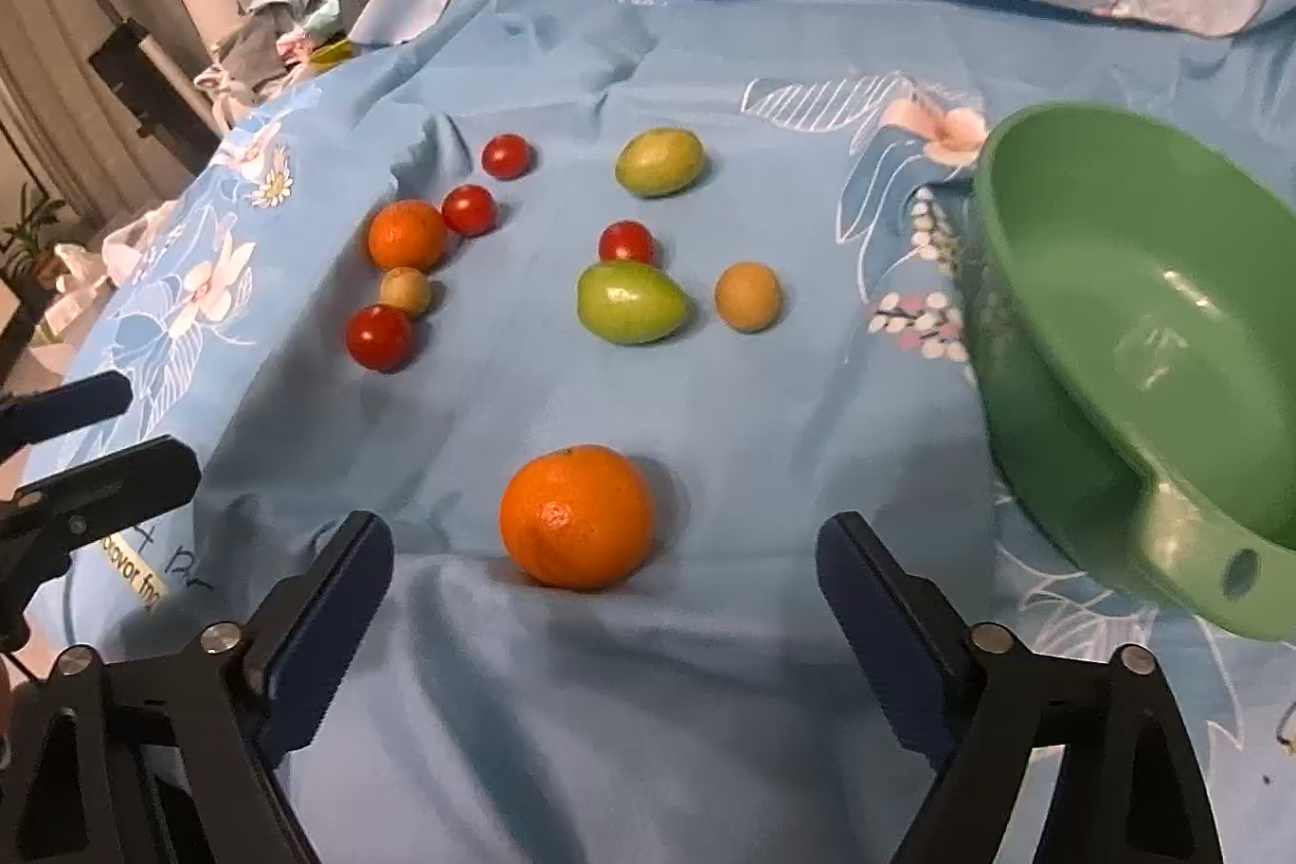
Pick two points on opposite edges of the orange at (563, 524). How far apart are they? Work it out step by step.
True span ~ 4.5 cm
Edge pixels: (502, 541), (653, 500)
Span in pixels = sqrt((653 - 502)**2 + (541 - 500)**2) = 156 px
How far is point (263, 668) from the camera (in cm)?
6.1
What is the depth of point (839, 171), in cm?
27.2
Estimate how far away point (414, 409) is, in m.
0.238
